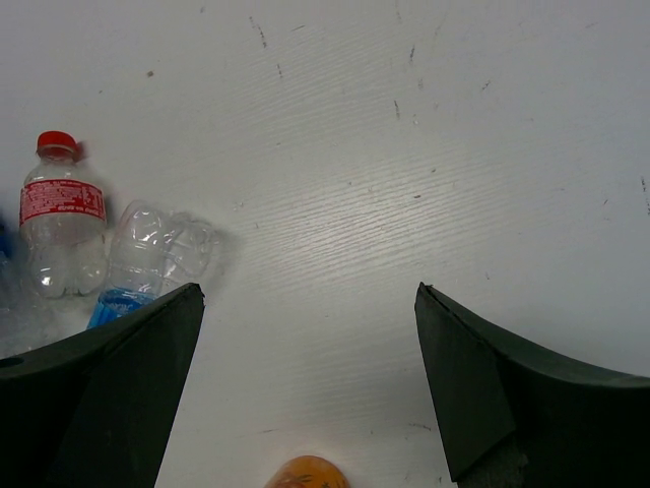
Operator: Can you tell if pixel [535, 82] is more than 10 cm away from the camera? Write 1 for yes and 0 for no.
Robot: 1
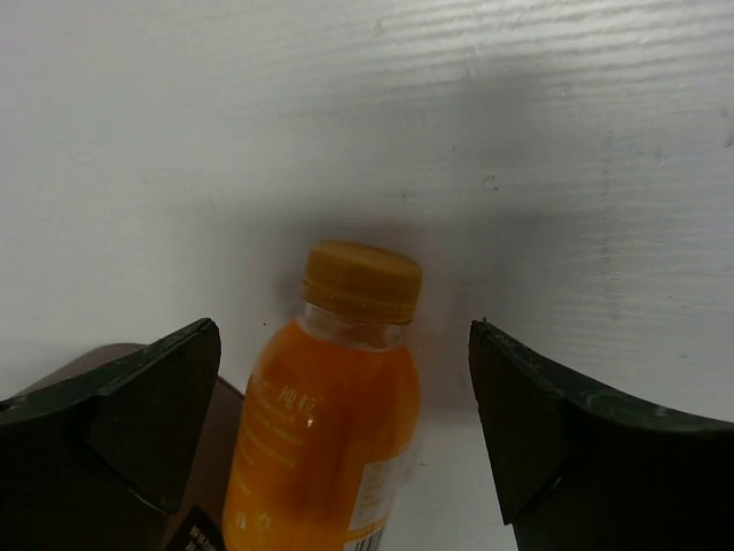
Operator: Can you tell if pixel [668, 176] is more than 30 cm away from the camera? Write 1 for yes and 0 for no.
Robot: 0
